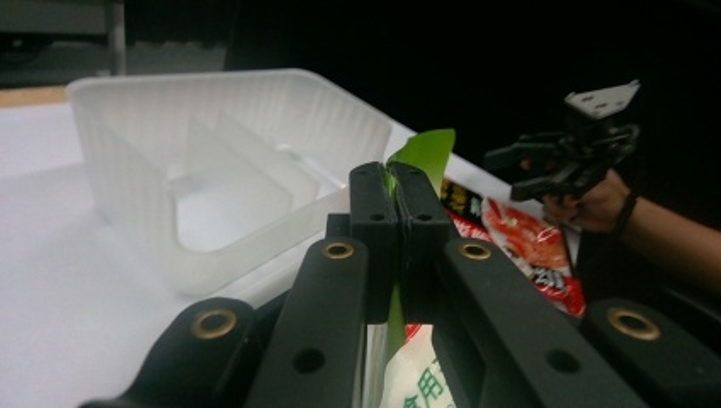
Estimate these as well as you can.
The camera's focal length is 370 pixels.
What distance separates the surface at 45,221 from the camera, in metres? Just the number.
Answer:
0.255
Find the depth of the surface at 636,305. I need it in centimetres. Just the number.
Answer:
6.1
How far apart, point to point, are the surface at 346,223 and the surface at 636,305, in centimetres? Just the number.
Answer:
6.1
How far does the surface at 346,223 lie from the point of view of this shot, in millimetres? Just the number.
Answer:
95
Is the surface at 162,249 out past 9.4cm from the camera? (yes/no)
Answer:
Yes.
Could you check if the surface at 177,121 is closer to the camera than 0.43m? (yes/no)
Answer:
Yes.
